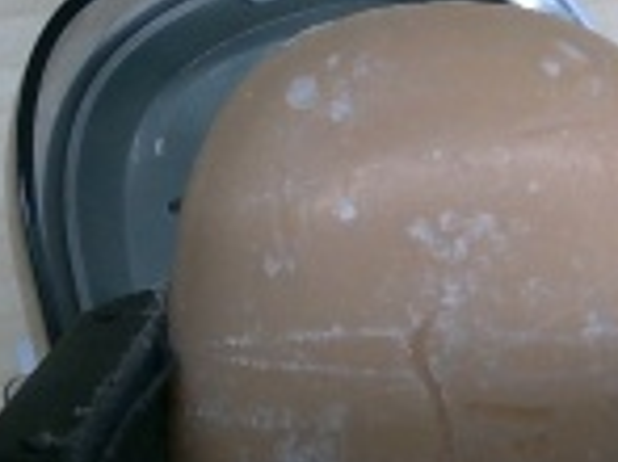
Input: Which one is closer to the lens, the spot at pixel x=237, y=157 or the grey oval dish at x=111, y=128, in this image?
[1] the grey oval dish at x=111, y=128
[2] the spot at pixel x=237, y=157
Output: 2
Input: what is distance of the spot at pixel x=578, y=98 to the camera
[1] 13.5 cm
[2] 8.5 cm
Output: 2
Input: From this vantage point, how far off is the spot at pixel x=414, y=321?
[1] 4.9 cm
[2] 7.8 cm
Output: 2
Input: Tell me the distance between the grey oval dish at x=111, y=128 and the spot at pixel x=229, y=258.
[1] 11.6 cm
[2] 6.4 cm
Output: 2
Input: Let me know the depth of the spot at pixel x=77, y=157.
[1] 13.5 cm
[2] 19.8 cm
[3] 29.1 cm
[4] 9.2 cm
Output: 1
Input: Distance of the spot at pixel x=338, y=367 from the lens?
[1] 16.4 cm
[2] 34.6 cm
[3] 7.8 cm
[4] 73.0 cm
Output: 3
Input: Give the 3D distance separating the spot at pixel x=338, y=367 and the spot at pixel x=77, y=157.
[1] 25.2 cm
[2] 3.7 cm
[3] 7.0 cm
[4] 13.3 cm
Output: 3
